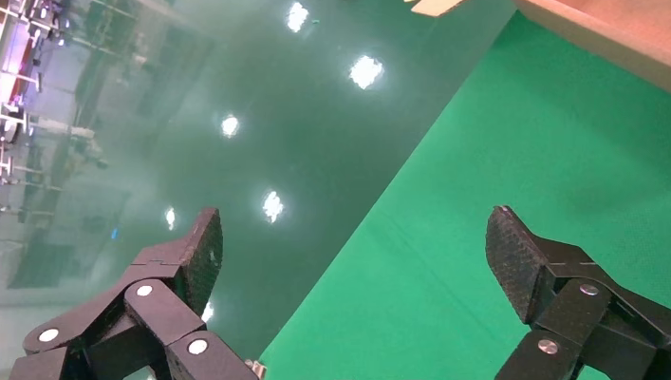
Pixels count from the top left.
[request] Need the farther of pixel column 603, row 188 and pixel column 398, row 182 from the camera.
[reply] pixel column 398, row 182
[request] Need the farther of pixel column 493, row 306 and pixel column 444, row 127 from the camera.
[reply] pixel column 444, row 127
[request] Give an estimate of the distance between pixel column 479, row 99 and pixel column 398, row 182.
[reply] approximately 9.9 cm
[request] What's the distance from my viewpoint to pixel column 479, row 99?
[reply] approximately 34.1 cm
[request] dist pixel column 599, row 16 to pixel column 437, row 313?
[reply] approximately 25.5 cm
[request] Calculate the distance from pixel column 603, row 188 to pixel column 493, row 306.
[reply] approximately 10.9 cm
